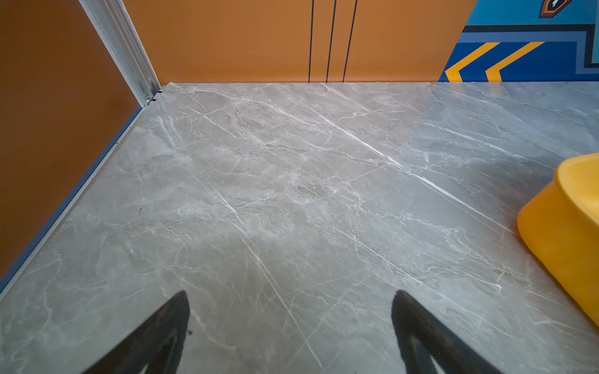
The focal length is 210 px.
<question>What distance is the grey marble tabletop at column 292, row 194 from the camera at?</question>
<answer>9.8 inches.</answer>
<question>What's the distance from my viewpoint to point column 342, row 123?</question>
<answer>13.3 inches.</answer>
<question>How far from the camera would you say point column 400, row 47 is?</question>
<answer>15.8 inches.</answer>
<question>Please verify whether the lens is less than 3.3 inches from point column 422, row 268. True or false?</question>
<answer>False.</answer>
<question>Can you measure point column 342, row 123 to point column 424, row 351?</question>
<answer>11.8 inches.</answer>
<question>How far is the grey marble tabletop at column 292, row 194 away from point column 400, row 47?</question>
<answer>14.3 inches.</answer>
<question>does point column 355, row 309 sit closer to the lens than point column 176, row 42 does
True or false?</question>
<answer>True.</answer>
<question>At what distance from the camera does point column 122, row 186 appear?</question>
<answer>10.3 inches.</answer>
